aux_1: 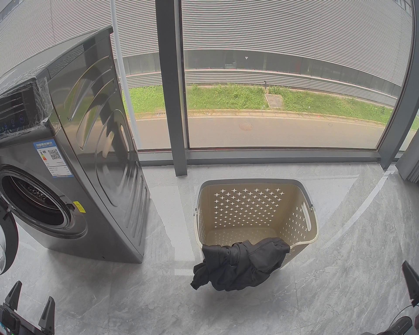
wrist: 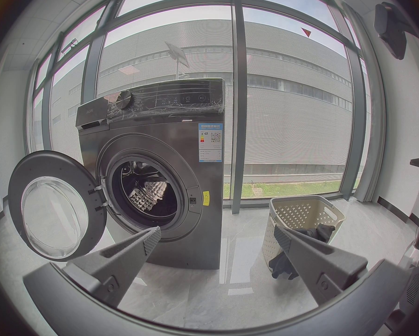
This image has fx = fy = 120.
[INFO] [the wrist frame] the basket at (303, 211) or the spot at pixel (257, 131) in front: the basket at (303, 211)
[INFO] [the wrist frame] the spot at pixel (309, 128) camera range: 88 centimeters
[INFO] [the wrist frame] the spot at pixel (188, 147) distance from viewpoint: 34 centimeters
